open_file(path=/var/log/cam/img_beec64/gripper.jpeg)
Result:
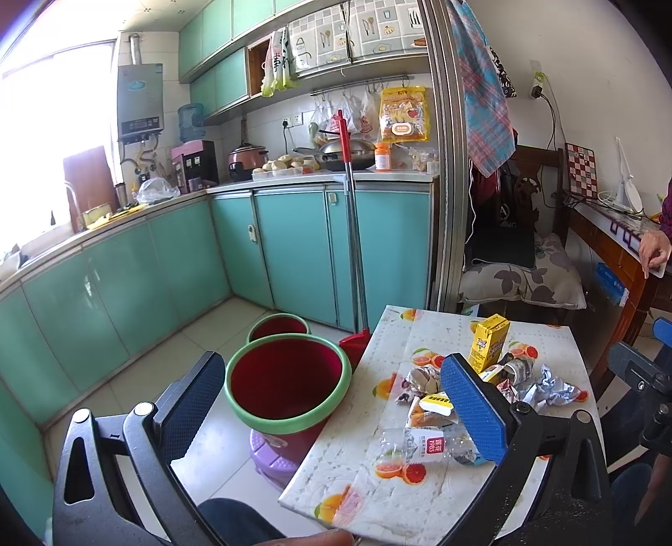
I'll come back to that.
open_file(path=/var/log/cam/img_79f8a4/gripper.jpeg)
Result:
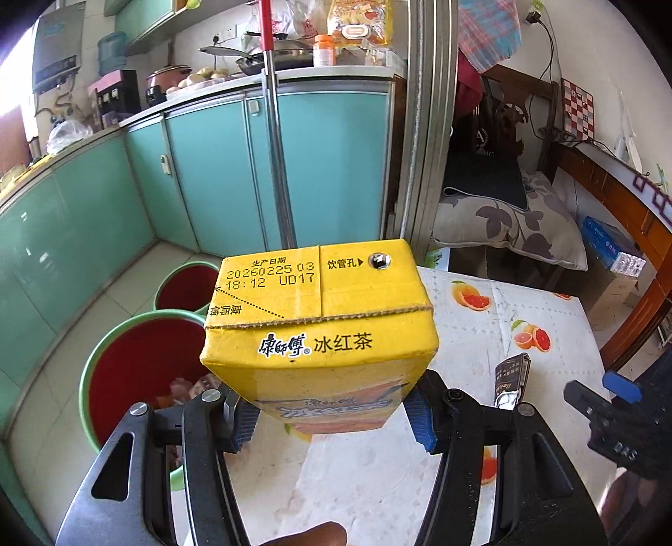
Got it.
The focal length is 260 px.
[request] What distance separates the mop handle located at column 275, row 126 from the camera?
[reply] Approx. 48.6 cm
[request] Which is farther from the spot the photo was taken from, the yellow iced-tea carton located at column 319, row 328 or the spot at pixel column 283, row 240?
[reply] The spot at pixel column 283, row 240
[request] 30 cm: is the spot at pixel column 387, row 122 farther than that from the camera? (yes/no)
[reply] Yes
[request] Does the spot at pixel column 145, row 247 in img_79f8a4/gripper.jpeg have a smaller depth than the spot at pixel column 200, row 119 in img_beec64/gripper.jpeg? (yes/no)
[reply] Yes
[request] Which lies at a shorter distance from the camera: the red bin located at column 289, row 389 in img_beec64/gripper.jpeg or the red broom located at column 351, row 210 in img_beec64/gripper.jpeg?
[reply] The red bin
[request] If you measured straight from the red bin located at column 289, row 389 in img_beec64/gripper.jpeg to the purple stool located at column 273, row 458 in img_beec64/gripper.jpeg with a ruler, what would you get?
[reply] Approx. 19.0 cm
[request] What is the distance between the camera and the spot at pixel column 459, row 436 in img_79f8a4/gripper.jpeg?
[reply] Approx. 5.5 cm
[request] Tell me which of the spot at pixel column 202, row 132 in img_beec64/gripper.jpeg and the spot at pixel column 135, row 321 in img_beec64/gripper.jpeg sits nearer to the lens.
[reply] The spot at pixel column 135, row 321 in img_beec64/gripper.jpeg
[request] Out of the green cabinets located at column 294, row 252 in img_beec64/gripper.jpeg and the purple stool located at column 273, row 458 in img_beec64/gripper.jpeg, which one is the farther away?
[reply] The green cabinets
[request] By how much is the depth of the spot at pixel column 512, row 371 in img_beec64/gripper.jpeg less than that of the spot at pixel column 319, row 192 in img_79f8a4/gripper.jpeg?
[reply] 37.7 cm
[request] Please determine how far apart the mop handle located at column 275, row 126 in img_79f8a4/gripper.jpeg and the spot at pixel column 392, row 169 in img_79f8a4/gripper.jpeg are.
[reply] Approx. 31.0 cm
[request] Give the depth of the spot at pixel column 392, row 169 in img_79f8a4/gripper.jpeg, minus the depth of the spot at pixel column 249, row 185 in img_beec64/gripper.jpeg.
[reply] -54.0 cm
